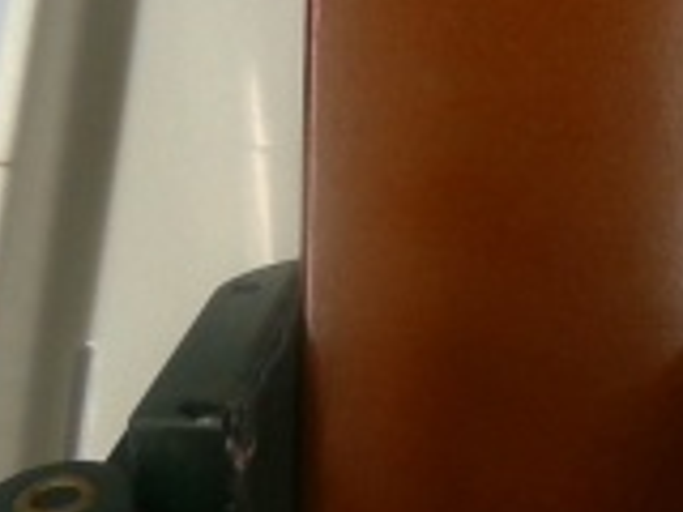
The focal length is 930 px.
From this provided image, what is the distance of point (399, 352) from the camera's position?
0.079 m

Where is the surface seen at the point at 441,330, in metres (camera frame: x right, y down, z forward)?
(0.009, 0.006, 0.079)

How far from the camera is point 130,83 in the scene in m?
0.207

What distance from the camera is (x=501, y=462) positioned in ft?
0.253

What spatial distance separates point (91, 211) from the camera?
0.197 m

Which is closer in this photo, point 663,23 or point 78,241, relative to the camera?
point 663,23

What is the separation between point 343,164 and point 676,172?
1.16 inches

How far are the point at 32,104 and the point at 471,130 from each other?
0.115 metres

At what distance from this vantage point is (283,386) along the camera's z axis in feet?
0.259

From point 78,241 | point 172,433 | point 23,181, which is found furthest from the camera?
point 78,241

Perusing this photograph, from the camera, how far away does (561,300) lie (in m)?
0.079

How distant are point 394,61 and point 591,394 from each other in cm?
3.3

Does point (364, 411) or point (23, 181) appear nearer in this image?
point (364, 411)

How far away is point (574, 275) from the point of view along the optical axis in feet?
0.258

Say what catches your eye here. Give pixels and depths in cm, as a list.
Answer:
- long brown cardboard box (531, 211): 7.9 cm

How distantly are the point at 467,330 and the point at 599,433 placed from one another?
0.047 feet

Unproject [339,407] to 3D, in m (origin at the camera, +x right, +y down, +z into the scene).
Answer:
(0.000, 0.013, 0.079)

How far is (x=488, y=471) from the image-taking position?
7.7 centimetres
